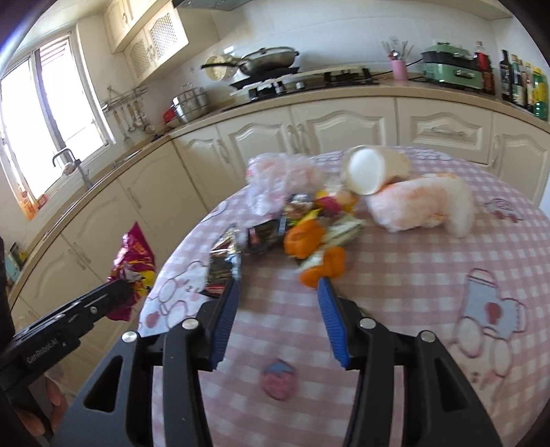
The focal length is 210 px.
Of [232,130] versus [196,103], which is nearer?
[232,130]

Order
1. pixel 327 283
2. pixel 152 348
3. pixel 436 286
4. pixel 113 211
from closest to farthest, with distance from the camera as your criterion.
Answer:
pixel 152 348 → pixel 327 283 → pixel 436 286 → pixel 113 211

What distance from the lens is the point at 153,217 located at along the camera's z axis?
1106mm

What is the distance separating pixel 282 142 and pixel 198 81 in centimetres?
116.1

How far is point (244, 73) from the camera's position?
0.887m

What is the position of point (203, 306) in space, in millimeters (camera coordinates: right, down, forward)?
(-35, 36, 91)

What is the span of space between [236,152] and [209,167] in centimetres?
24.9

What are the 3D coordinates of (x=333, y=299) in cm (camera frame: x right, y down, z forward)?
(2.7, 3.4, 9.7)

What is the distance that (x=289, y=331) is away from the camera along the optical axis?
0.153 metres

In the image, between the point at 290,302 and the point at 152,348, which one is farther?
the point at 290,302

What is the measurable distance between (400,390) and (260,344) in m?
0.113

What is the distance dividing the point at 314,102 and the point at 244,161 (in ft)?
1.579

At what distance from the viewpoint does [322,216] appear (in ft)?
0.656

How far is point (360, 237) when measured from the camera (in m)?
0.206

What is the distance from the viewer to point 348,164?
0.721 ft

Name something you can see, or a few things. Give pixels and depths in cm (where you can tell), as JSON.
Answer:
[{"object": "lidded wok", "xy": [272, 57], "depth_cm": 79.2}, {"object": "gas hob", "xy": [309, 83]}, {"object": "sink tap", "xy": [65, 158]}, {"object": "window", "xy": [52, 113]}, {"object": "beige countertop", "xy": [344, 93], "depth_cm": 61.1}]

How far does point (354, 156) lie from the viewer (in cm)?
21.4

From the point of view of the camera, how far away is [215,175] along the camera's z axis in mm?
1206
